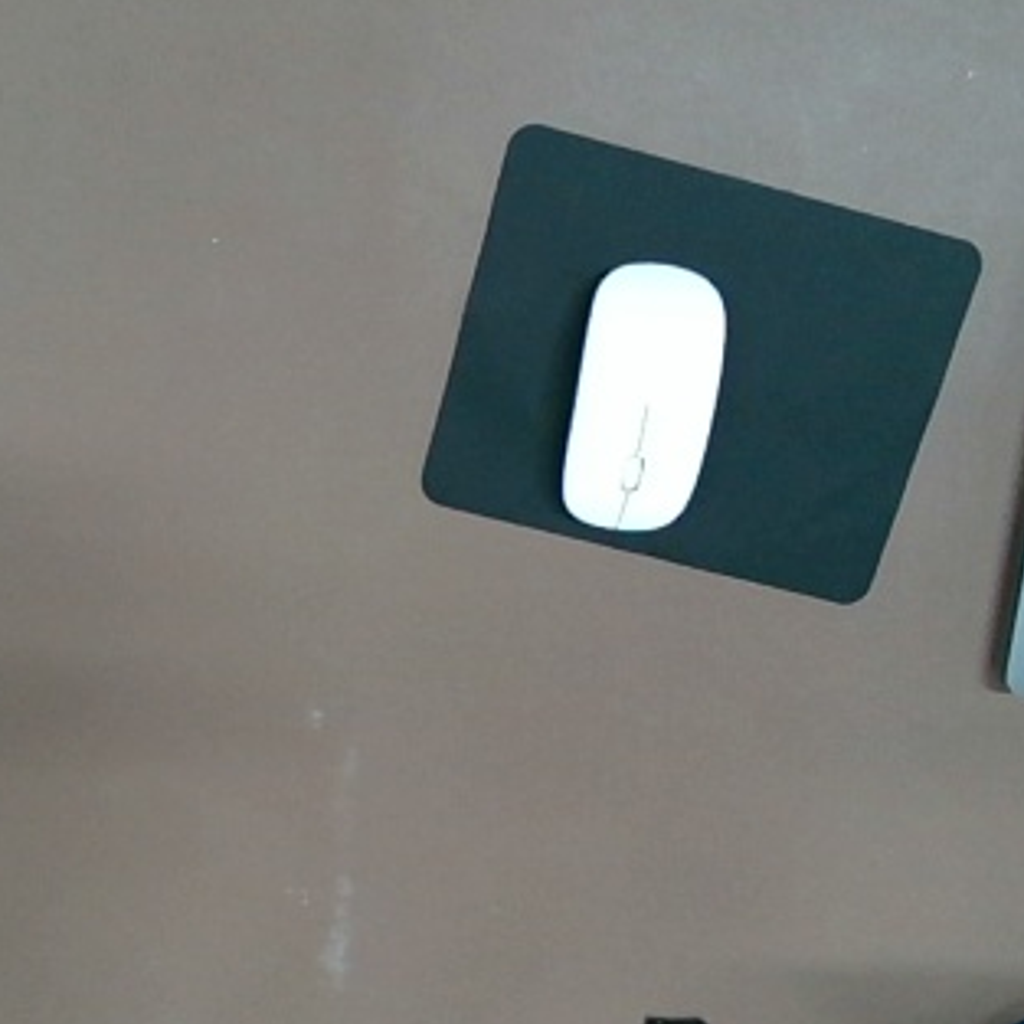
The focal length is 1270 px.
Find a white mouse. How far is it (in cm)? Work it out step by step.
Location: (659, 325)
Opposite edges: (624, 531), (668, 267)
Span in pixels = sqrt((668 - 624)^2 + (531 - 267)^2) = 268 px
Actual span ≈ 11.1 cm
Depth = focal length * actual span / span in pixels = 1270 * 11.1 / 268 = 52.6 cm
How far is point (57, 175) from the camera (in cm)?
52.0
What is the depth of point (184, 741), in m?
0.580
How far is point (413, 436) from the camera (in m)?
0.547
